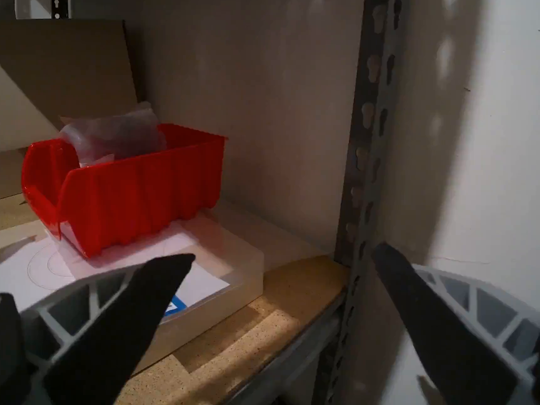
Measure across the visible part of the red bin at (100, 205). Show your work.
Real span ≈ 16.2 cm
Edges: (28, 204), (221, 177)
Apparent span = √((221 - 28)² + (204 - 177)²) = 195 px
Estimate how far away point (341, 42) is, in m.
0.259
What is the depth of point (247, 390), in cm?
18.7
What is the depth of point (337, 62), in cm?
26.7
